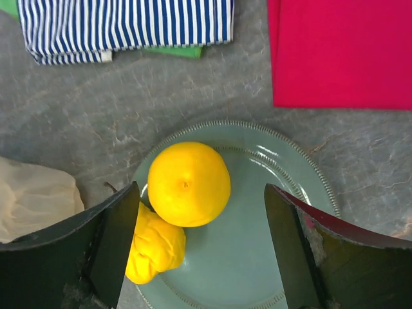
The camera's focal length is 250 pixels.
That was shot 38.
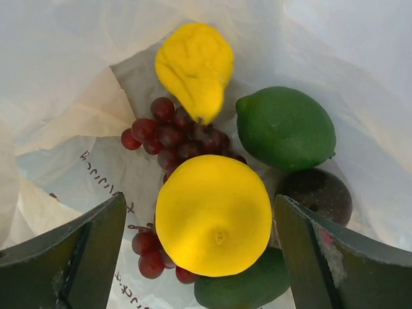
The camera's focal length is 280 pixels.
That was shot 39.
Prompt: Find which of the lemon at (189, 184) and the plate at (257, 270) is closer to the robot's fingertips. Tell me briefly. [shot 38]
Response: Nearer: the lemon

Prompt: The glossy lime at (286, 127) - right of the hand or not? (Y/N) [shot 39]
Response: Y

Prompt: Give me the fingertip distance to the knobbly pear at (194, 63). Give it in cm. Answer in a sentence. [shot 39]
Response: Distance is 10.8 centimetres.

